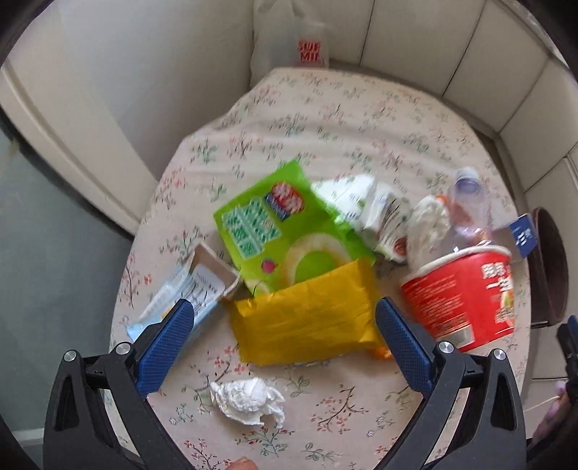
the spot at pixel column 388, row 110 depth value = 30.5 centimeters
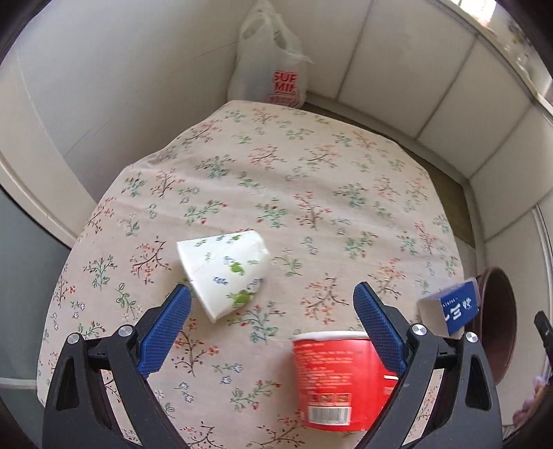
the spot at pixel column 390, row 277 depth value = 24.7 centimeters
